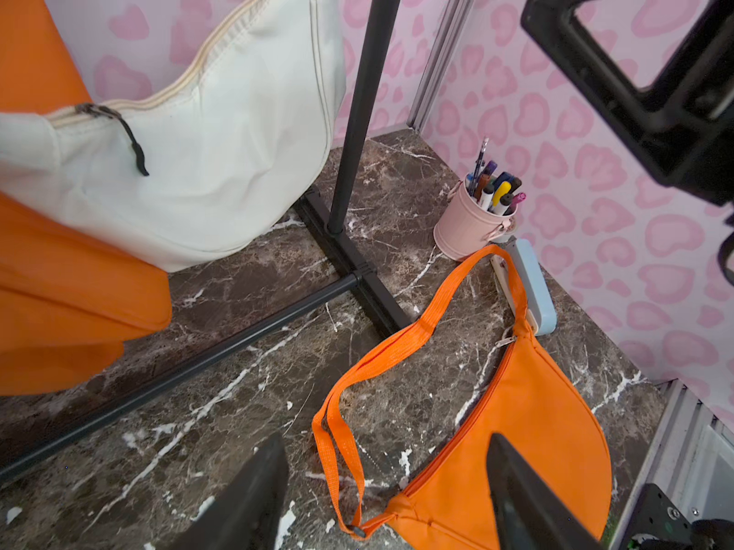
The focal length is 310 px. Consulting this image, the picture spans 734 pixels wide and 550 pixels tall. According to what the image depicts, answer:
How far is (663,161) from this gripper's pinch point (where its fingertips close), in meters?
0.13

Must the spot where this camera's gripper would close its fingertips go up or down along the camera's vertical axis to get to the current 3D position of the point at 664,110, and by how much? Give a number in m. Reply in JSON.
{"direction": "up", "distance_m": 0.103}

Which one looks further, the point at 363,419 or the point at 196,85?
the point at 363,419

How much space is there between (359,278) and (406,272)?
0.10 metres

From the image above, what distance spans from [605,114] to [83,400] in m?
0.46

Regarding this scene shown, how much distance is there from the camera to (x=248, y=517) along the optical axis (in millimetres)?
70

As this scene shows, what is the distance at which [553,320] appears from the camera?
460mm

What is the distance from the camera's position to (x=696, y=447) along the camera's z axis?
0.45 meters

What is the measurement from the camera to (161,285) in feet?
0.80

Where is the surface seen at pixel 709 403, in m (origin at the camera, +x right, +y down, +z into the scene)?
(0.594, 0.209, 0.495)

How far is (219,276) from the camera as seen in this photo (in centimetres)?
42.4

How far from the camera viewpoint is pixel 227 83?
245 millimetres

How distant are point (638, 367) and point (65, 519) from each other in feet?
2.74

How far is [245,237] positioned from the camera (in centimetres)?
30.1

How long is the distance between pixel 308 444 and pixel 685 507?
0.53 meters

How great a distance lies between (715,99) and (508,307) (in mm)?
454

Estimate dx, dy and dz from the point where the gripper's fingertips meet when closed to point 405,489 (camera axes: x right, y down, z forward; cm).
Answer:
(3.6, 17.0, 24.0)

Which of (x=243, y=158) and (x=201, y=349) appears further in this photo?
(x=201, y=349)

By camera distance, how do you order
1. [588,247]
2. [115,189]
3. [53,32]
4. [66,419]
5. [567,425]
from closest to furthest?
[115,189], [53,32], [66,419], [567,425], [588,247]

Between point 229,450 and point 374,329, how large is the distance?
21.0 cm

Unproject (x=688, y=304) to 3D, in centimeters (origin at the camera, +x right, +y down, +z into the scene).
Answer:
(53.1, 4.6, 47.3)

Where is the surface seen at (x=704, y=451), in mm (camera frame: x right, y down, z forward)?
(533, 261, 451)

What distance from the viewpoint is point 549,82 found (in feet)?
1.69

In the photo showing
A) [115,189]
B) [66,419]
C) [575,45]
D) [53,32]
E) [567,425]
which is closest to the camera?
[575,45]

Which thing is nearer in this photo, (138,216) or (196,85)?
(138,216)

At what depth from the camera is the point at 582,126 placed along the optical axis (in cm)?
50.3

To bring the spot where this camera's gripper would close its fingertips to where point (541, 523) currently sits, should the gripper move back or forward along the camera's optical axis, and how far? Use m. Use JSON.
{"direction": "back", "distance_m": 0.033}
